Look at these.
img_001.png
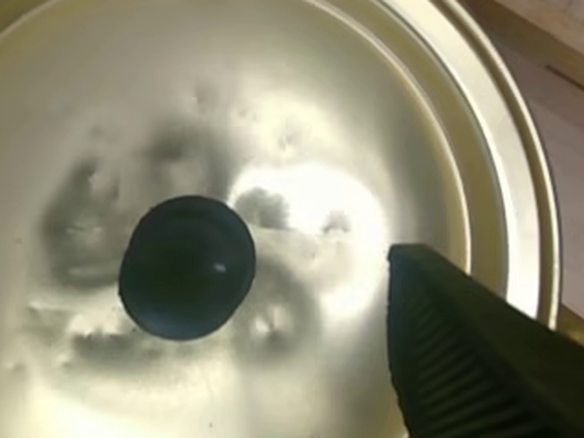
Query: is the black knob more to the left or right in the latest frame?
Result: left
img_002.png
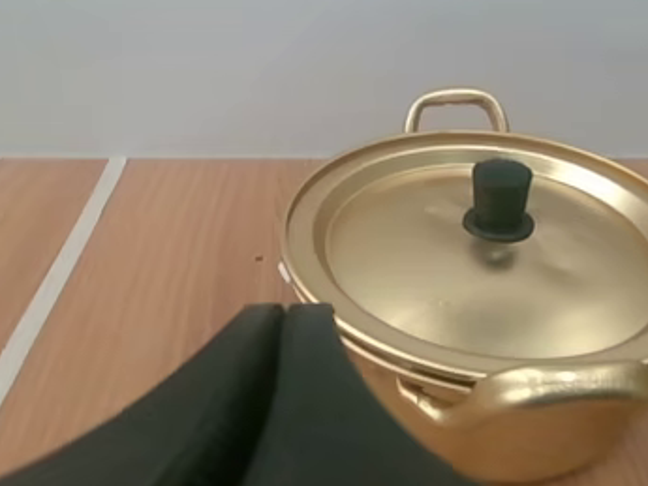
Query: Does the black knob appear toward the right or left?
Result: right
